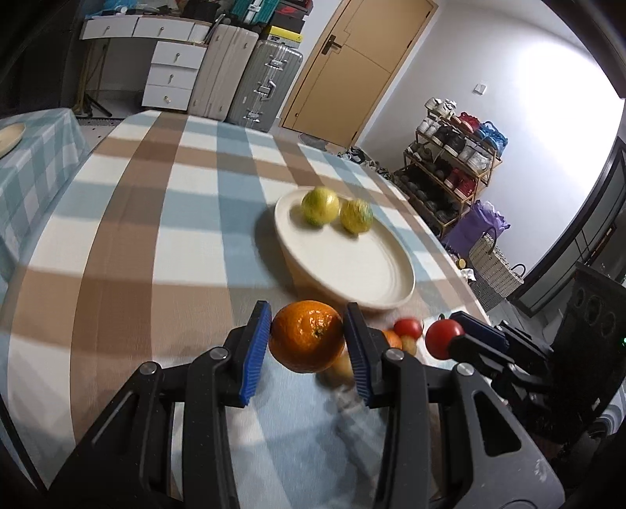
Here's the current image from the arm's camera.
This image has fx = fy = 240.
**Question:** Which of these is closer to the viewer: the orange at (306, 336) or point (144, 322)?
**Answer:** The orange at (306, 336)

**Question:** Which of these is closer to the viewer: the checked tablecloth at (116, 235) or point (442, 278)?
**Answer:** The checked tablecloth at (116, 235)

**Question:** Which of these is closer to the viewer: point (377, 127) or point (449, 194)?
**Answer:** Point (449, 194)

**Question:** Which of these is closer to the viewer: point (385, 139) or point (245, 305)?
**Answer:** Point (245, 305)

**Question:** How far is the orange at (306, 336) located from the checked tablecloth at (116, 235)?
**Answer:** Approximately 192mm

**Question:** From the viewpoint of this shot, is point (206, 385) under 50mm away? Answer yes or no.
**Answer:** No

